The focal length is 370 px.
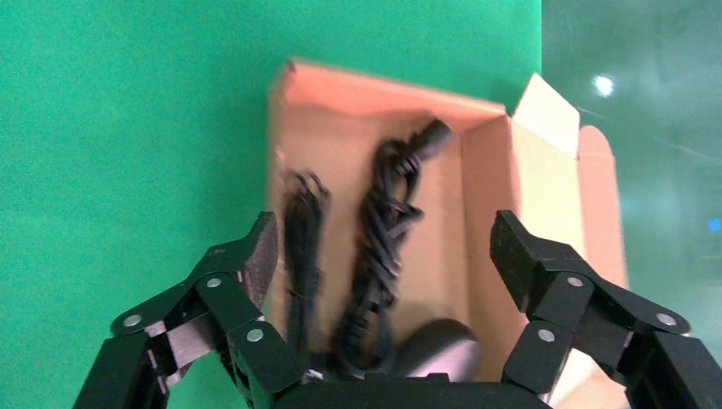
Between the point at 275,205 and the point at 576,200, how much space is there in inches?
13.00

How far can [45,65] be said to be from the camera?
201 mm

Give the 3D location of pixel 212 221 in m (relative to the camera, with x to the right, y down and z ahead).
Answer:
(-0.094, 0.008, 0.231)

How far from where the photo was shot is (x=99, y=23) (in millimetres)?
215

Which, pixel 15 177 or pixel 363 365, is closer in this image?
pixel 15 177

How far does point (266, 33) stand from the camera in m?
0.262

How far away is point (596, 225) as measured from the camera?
40.8 centimetres

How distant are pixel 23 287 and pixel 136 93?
0.120 metres

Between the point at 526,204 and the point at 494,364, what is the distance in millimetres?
137

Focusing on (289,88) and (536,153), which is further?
(536,153)

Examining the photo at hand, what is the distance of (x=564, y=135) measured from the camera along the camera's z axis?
0.386m

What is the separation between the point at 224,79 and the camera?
0.245 metres

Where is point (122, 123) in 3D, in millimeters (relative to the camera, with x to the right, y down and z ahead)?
(-140, -50, 214)

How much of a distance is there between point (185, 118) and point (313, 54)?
4.15 inches

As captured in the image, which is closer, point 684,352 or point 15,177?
point 684,352

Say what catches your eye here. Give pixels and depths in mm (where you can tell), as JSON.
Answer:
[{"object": "thick coiled power cord", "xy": [386, 231]}, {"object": "black mouse", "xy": [438, 349], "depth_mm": 270}]

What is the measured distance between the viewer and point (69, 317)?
0.192 metres

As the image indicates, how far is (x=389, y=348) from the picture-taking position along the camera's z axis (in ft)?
0.865
